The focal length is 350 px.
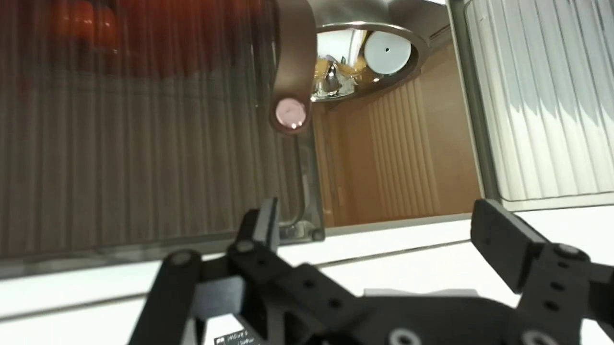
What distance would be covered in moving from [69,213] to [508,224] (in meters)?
0.21

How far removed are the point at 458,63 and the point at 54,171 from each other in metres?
0.33

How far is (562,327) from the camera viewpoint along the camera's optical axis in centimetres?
7.6

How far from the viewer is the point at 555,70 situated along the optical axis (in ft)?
0.99

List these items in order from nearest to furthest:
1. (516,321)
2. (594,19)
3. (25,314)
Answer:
(516,321)
(25,314)
(594,19)

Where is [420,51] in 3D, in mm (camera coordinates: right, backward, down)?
(118, -367, -127)

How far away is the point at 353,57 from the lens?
0.33 meters

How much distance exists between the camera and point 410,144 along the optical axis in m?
0.46

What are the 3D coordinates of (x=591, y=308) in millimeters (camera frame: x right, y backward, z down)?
(93, -115, 44)

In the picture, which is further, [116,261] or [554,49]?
[554,49]

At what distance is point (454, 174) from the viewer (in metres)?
0.40

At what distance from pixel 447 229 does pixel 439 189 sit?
13.1 cm

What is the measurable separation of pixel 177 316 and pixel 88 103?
6.57 inches

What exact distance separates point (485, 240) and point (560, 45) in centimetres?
24.4

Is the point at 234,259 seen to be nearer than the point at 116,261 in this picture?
Yes

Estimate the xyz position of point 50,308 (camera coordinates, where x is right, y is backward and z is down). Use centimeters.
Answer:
(-12.4, -17.1, 6.6)

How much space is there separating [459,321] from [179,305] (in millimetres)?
70

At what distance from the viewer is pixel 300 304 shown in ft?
0.28

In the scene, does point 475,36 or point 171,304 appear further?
point 475,36

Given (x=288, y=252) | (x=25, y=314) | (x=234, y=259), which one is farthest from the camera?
(x=288, y=252)

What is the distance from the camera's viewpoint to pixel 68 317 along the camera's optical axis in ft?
0.57

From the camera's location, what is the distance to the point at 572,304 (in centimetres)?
8.5

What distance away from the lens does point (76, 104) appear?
0.20 metres
